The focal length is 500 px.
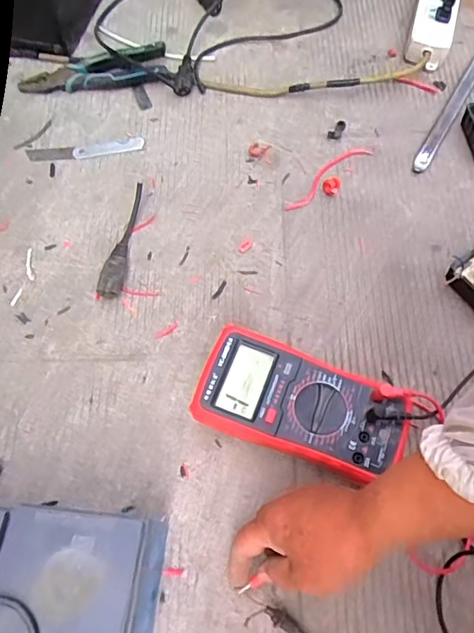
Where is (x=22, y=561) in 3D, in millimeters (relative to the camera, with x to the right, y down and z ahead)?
(-149, 170, 350)

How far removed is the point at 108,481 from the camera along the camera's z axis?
466mm

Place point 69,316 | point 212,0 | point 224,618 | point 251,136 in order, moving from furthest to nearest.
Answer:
1. point 212,0
2. point 251,136
3. point 69,316
4. point 224,618

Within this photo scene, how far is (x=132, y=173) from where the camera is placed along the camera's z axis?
0.612 metres

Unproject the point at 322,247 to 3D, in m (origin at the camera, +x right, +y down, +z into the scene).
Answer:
(0.095, -0.076, 0.559)

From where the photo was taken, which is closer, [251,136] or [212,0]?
[251,136]

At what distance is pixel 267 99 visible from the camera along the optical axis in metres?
0.645

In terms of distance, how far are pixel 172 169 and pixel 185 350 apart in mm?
237

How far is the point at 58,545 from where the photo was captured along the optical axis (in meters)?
0.353

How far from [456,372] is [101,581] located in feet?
1.196

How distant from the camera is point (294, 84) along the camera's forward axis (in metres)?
0.651

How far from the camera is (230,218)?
1.889 feet

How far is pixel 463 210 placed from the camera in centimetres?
56.9

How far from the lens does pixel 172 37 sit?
703mm

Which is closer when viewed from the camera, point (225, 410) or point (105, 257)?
point (225, 410)

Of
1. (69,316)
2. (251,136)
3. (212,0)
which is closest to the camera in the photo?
(69,316)

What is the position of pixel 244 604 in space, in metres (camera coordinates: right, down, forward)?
(0.007, 0.240, 0.419)

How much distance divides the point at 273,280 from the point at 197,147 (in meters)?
0.208

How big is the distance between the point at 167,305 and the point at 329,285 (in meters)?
0.175

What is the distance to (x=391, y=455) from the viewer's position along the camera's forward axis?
0.429 m

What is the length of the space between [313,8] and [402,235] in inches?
15.39

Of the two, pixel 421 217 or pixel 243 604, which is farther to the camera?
pixel 421 217

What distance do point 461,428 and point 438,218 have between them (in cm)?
35.3
